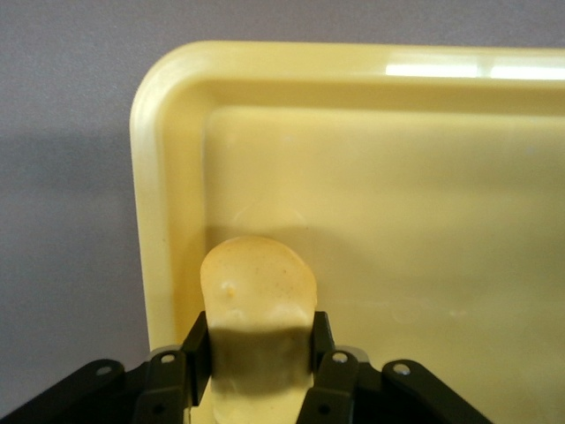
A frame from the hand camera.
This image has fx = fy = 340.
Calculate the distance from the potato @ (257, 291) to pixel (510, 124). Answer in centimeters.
15.1

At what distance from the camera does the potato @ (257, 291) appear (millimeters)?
140

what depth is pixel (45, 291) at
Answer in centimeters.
21.5

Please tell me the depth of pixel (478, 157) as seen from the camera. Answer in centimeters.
17.6

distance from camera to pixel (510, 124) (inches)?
6.7

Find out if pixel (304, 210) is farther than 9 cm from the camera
Yep

